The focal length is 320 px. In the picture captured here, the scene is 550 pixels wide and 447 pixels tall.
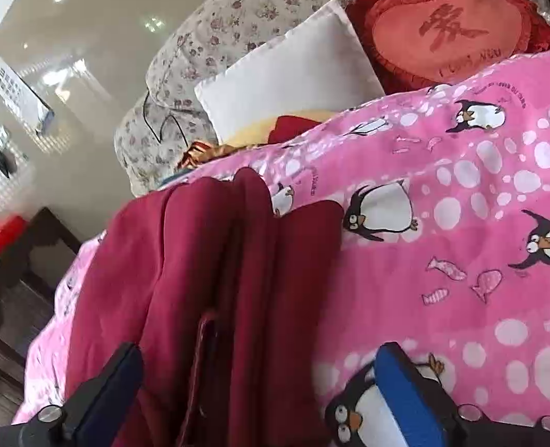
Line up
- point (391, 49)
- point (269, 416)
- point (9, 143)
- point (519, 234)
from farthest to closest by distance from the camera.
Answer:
point (9, 143), point (391, 49), point (519, 234), point (269, 416)

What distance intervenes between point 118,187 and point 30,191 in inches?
28.08

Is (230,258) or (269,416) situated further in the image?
(230,258)

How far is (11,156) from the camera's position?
4.397 ft

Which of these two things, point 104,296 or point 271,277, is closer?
point 271,277

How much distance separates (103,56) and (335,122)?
1.079m

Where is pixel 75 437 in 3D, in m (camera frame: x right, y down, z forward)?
(-0.049, 0.052, 0.054)

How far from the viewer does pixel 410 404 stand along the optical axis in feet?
0.253

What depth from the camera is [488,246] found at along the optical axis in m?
0.139

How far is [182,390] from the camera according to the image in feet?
0.384

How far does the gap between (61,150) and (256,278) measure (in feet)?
5.235

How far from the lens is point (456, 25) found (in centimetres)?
44.9

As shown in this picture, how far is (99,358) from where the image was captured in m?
0.159

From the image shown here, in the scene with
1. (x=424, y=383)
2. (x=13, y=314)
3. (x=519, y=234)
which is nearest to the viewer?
(x=424, y=383)

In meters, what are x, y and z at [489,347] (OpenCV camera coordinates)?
(0.080, 0.042, 0.091)

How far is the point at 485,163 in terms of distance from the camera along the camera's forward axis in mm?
171

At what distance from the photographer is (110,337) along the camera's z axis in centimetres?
16.6

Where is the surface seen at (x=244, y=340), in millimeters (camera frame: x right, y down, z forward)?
(-12, 48, 125)

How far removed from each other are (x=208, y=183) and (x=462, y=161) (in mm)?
162

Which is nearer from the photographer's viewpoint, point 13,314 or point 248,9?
point 248,9

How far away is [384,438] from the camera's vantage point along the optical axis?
0.090 meters

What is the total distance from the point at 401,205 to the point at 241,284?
0.114 meters

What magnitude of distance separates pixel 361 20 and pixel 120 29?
0.844 m
